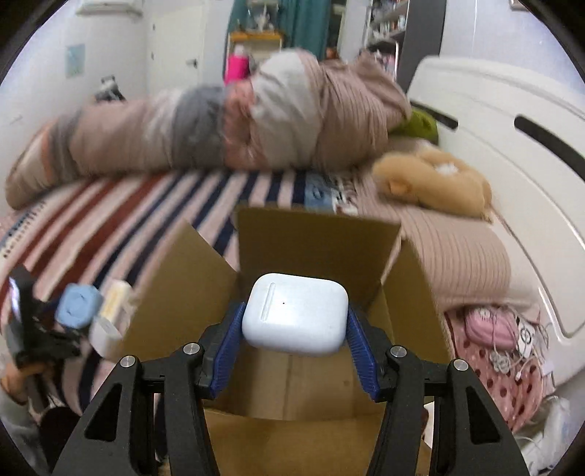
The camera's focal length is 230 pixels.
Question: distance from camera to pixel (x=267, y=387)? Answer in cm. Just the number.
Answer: 23.1

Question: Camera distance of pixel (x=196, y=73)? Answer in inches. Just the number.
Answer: 83.7

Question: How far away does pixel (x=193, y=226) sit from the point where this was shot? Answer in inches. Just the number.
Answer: 16.9

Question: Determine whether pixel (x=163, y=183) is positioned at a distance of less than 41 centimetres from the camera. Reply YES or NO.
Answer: NO

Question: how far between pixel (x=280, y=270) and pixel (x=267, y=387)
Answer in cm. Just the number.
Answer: 14.3

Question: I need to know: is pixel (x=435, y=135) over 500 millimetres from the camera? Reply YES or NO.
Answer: YES

